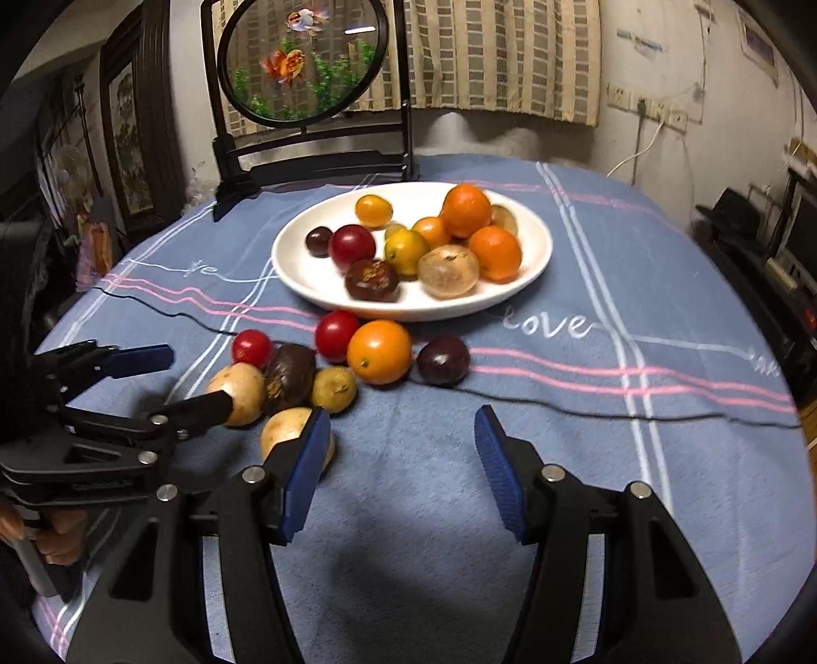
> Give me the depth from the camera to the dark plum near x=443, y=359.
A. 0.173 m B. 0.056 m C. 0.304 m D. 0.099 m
A
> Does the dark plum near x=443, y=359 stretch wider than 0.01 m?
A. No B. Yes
B
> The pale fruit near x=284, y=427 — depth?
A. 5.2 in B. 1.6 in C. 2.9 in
A
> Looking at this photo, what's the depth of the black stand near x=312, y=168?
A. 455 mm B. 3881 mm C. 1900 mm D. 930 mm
A
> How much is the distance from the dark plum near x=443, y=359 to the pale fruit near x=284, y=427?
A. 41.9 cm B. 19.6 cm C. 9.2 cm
C
